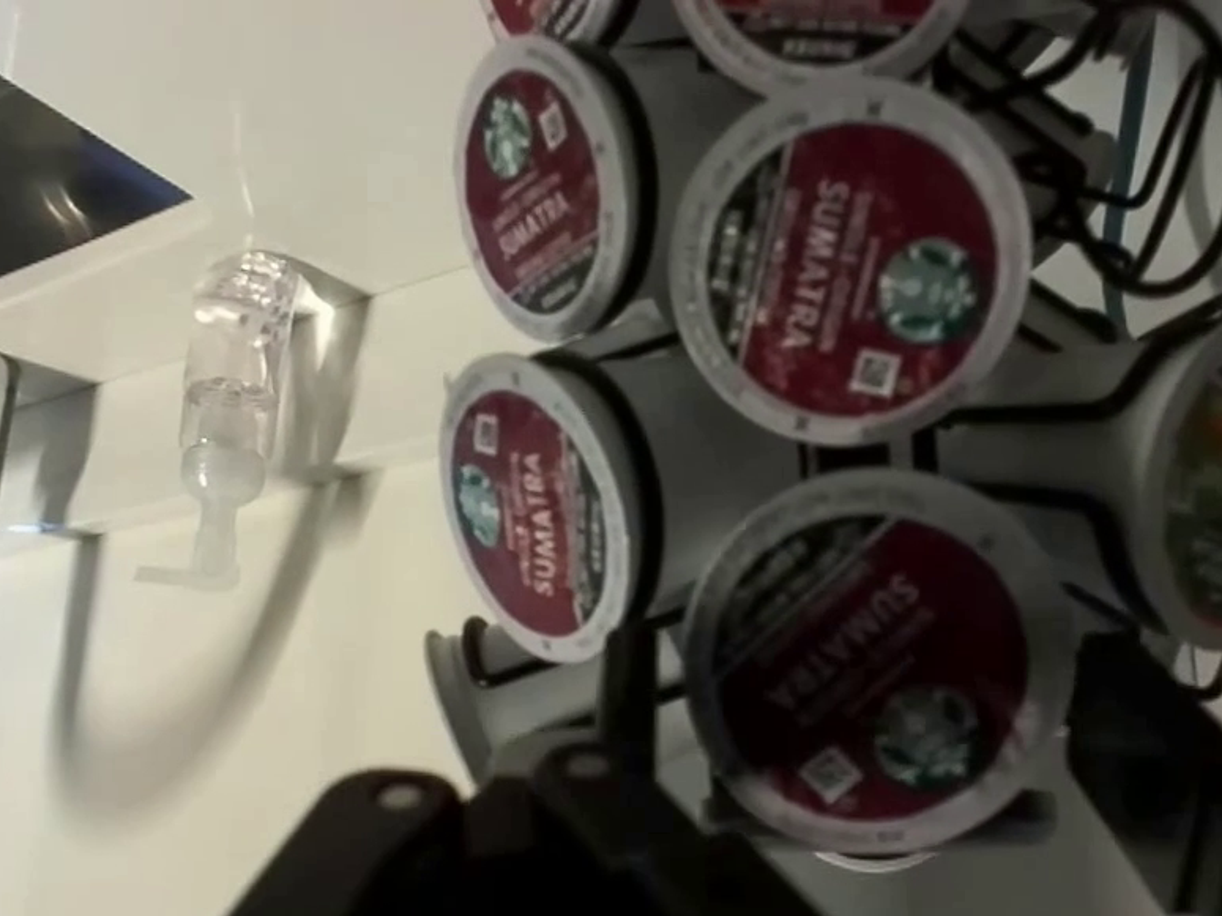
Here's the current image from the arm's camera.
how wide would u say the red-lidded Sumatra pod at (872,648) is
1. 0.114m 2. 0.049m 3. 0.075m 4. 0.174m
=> 2.
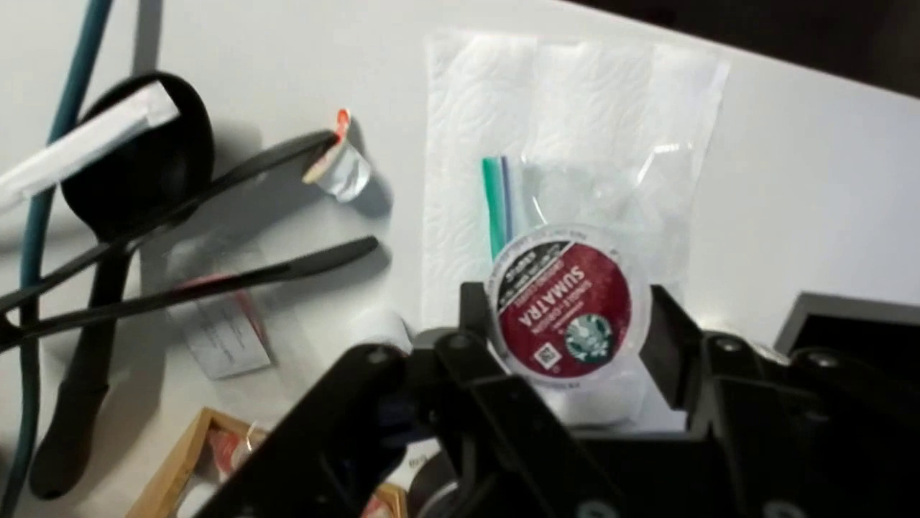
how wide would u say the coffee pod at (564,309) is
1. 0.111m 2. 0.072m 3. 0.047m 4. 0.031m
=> 3.
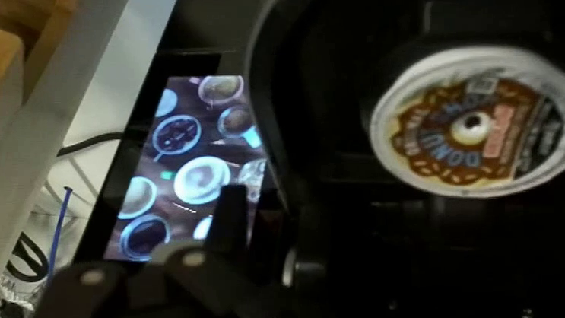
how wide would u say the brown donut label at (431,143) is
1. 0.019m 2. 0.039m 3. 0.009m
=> 2.
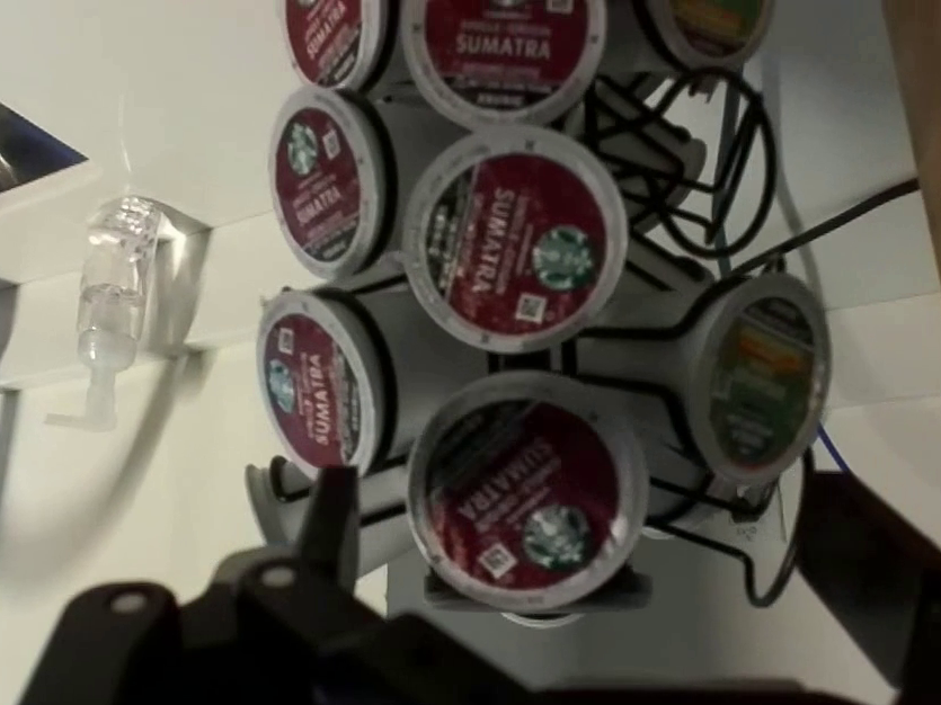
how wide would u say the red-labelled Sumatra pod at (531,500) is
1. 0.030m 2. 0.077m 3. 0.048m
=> 3.
